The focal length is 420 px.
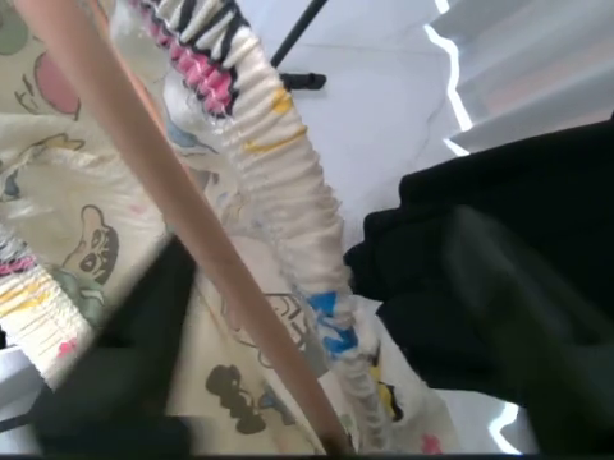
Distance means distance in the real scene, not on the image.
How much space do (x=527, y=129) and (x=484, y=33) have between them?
35.6 cm

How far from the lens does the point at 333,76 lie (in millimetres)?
1265

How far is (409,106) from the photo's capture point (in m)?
1.37

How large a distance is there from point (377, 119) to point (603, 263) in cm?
102.2

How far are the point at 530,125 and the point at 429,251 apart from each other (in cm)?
86.4

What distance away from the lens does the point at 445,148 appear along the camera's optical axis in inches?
55.20

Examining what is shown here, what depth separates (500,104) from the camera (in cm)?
129.3

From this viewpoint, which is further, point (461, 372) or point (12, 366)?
point (12, 366)

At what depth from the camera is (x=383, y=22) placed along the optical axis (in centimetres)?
135.5

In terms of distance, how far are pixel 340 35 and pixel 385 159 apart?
0.41 metres

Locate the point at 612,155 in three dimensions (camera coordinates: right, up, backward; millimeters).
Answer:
(320, 78, -432)

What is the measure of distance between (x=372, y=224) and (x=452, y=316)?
0.36 metres

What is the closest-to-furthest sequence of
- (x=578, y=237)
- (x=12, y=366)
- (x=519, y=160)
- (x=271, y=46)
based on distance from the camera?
(x=578, y=237) < (x=519, y=160) < (x=12, y=366) < (x=271, y=46)

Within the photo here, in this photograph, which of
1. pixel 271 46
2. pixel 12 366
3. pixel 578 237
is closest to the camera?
pixel 578 237

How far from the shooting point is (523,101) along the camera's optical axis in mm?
1221

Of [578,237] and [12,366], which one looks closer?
[578,237]

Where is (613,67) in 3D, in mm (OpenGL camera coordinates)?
(733, 390, -985)

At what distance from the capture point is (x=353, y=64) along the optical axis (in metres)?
1.30

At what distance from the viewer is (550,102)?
1.14 m

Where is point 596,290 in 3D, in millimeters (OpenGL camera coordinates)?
(250, -52, -356)

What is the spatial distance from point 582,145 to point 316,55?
0.93 metres

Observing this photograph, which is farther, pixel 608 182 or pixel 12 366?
pixel 12 366

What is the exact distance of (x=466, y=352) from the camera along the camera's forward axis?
425 millimetres
